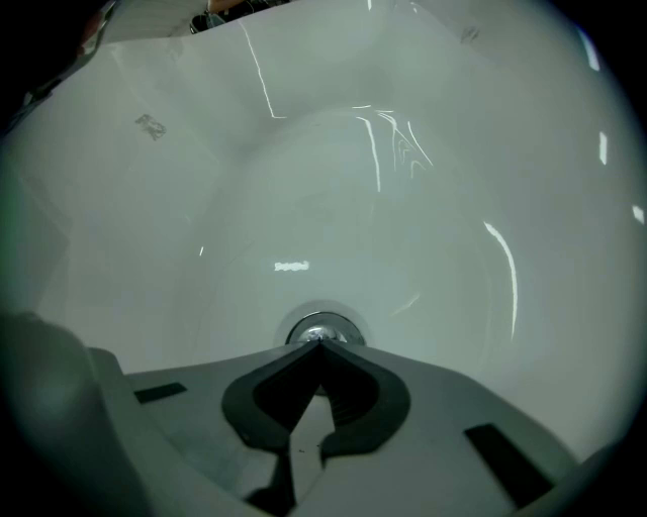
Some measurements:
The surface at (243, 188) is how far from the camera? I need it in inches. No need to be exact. Around 12 inches.
